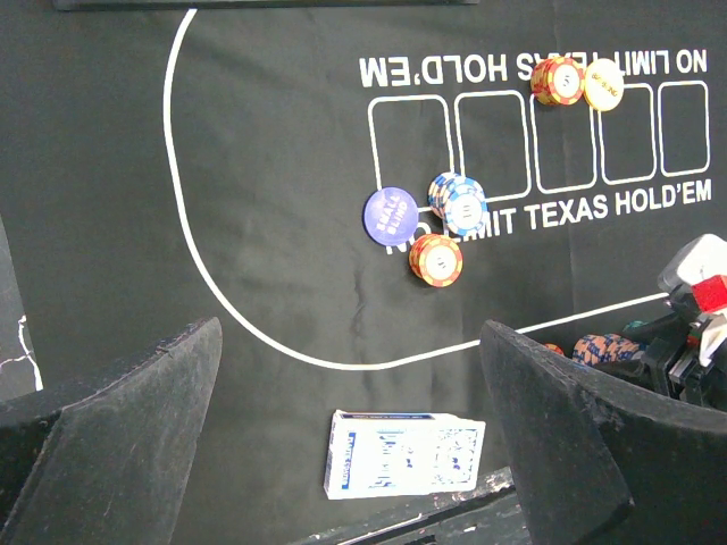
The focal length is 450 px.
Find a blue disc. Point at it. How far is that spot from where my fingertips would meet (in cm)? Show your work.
Where the fingertips would meet: at (349, 330), depth ≈ 14.9 cm
Blue disc: at (390, 212), depth ≈ 36.3 cm
Ahead = object depth − fingertip depth = 36.3 − 14.9 = 21.4 cm
Right of the fingertips ≈ 3.0 cm
Down from the fingertips ≈ -7.0 cm
Distance = √(ahead² + right² + down²) = √(21.4² + 3.0² + (-7.0)²) = 22.7 cm
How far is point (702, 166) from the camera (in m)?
0.47
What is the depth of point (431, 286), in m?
0.38
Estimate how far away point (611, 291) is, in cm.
45.0
